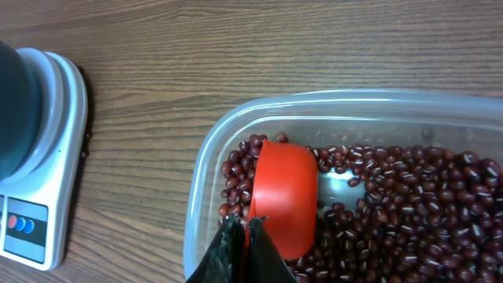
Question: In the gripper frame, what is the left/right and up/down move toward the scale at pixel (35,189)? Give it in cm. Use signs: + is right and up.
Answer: (-21.3, -7.7)

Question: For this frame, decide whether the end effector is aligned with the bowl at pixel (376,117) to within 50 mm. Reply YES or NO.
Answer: NO

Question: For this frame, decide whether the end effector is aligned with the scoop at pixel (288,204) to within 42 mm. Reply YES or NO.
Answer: YES

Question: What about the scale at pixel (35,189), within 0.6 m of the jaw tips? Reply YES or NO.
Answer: YES

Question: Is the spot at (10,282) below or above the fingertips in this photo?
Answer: below

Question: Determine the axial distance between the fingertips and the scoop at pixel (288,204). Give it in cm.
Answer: 2.7

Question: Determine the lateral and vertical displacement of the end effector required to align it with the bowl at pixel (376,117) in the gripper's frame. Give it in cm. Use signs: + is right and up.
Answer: (5.5, 3.4)

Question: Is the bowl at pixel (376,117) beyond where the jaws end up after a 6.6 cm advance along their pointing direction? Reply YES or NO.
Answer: NO

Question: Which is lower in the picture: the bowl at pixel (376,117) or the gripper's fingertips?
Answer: the gripper's fingertips

